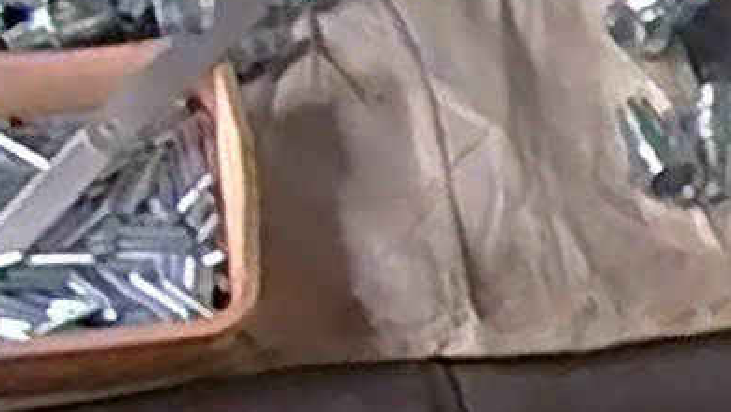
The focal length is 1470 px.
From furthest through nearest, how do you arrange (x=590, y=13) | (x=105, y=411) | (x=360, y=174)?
(x=590, y=13) > (x=360, y=174) > (x=105, y=411)

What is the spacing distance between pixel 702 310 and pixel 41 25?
0.291 meters

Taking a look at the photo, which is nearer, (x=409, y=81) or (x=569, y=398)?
(x=569, y=398)

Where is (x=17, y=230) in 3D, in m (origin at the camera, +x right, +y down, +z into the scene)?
(-0.133, 0.009, 0.559)

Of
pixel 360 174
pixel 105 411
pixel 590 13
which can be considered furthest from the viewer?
pixel 590 13

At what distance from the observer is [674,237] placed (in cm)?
57.2

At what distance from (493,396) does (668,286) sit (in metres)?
0.077

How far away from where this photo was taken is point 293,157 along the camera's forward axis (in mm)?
593

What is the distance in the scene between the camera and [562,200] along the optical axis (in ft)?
1.879

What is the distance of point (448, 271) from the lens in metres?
0.547

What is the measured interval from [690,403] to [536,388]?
2.22 inches

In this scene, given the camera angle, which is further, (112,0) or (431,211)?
(112,0)

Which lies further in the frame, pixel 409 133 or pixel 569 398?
pixel 409 133

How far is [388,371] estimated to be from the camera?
540mm

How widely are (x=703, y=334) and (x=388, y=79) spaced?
168mm

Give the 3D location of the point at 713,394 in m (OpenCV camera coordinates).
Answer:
(0.127, 0.069, 0.536)

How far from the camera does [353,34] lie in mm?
629

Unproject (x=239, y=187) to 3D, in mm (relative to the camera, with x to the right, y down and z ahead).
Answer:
(-47, -7, 543)

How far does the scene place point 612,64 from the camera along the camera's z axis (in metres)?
0.627

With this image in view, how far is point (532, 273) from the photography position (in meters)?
0.553

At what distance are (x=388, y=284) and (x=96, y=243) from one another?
0.113 meters

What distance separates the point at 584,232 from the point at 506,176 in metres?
0.038

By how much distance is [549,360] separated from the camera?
53.7cm
